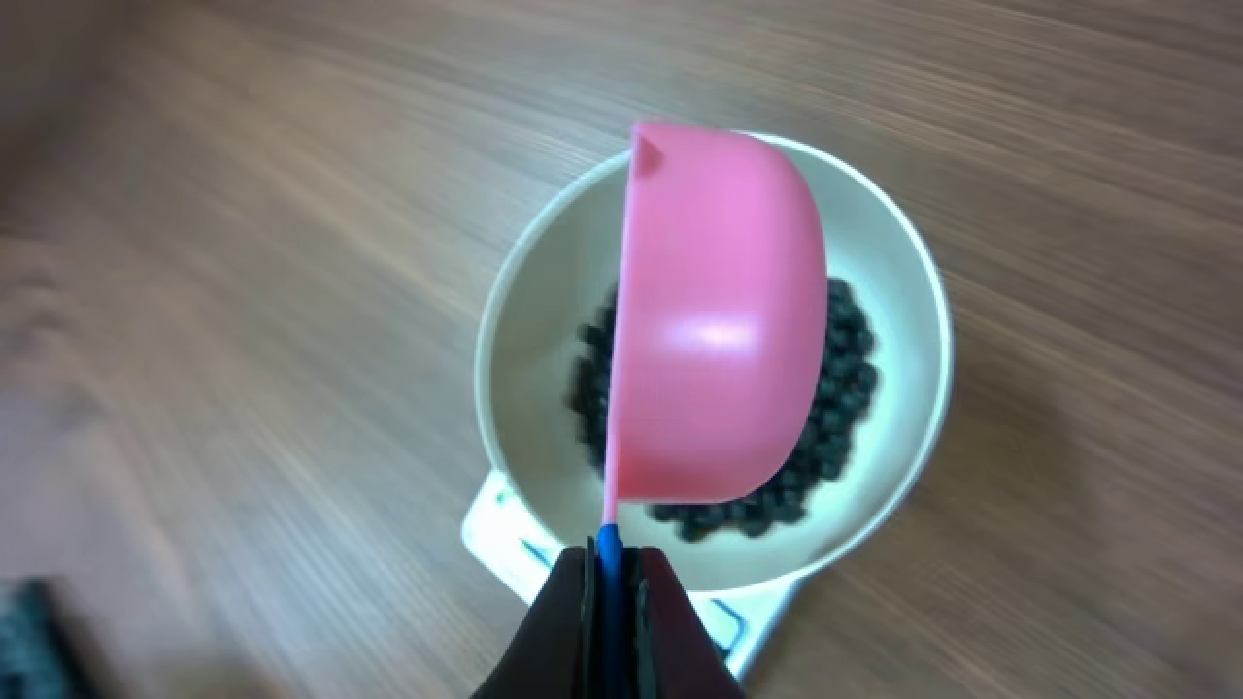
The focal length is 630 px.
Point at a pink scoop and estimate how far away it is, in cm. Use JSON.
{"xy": [723, 294], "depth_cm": 8.8}
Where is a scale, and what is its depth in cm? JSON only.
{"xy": [511, 544], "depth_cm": 32.0}
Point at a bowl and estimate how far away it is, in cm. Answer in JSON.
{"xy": [558, 270], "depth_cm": 27.1}
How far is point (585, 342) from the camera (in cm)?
29.2
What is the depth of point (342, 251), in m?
0.445
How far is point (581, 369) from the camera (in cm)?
28.8
